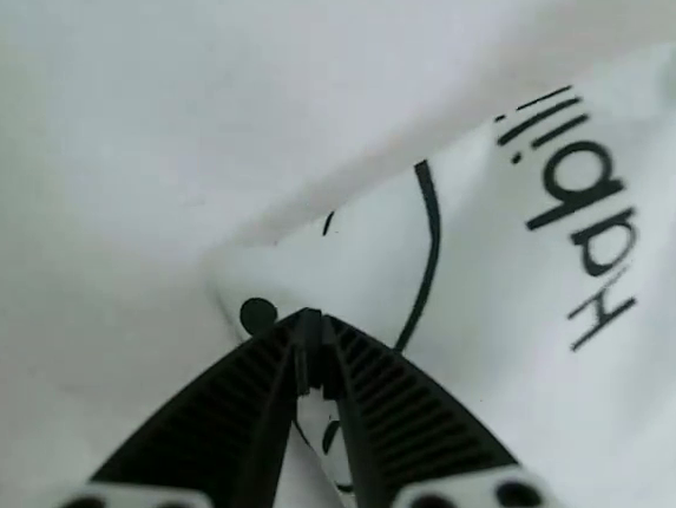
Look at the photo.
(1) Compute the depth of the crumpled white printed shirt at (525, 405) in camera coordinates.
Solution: 154 mm
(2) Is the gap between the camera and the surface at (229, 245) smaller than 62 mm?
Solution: No
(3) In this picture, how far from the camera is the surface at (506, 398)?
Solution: 153 mm
